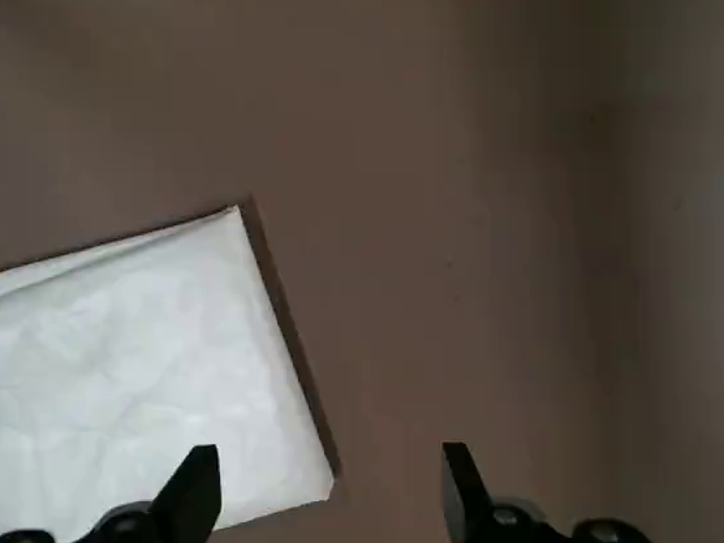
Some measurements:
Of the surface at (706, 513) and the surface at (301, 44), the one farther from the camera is the surface at (706, 513).
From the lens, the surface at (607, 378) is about 43.5 cm away.
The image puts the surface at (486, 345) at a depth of 42.3 cm.
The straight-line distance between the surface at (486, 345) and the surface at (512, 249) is 8.3 cm.
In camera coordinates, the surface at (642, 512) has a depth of 46.4 cm.
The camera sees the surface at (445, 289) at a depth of 41.1 cm.
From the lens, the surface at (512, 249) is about 40.7 cm away.
